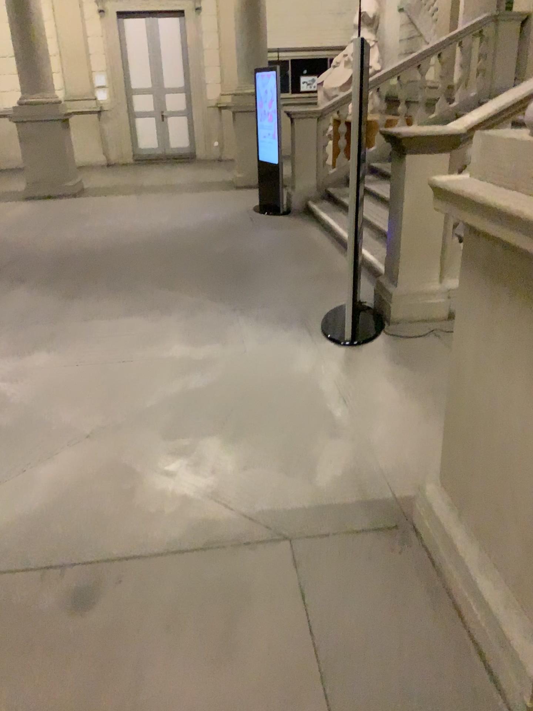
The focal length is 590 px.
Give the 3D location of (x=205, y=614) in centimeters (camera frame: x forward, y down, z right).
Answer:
(194, 87, -20)

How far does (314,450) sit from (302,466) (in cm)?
14

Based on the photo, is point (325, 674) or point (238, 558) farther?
point (238, 558)

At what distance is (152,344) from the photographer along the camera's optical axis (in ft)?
13.2

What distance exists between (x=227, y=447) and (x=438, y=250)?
2.25 metres

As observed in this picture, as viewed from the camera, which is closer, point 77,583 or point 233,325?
point 77,583

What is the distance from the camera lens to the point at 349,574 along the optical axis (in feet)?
6.78

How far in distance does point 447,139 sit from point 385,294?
1153mm

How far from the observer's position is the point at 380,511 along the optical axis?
2357 millimetres

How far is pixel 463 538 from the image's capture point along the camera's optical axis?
6.23 feet

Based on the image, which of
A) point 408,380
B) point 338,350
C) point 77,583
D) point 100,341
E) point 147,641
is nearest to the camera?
point 147,641

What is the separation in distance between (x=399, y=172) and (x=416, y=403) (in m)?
1.64

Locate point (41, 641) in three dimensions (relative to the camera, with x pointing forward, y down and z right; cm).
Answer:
(187, 93, -71)

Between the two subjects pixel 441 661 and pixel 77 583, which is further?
pixel 77 583

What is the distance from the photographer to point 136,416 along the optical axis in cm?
315

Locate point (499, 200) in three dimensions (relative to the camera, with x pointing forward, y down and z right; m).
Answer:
(1.48, -0.37, 0.59)

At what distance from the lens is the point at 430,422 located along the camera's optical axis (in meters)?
2.96

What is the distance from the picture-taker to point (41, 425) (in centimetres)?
310

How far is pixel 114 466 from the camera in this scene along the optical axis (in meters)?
2.73

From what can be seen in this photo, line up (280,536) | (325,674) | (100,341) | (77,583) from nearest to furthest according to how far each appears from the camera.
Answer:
(325,674)
(77,583)
(280,536)
(100,341)

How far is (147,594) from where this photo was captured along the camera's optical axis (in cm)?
203

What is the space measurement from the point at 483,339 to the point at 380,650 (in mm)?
988

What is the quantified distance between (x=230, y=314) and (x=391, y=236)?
51.8 inches
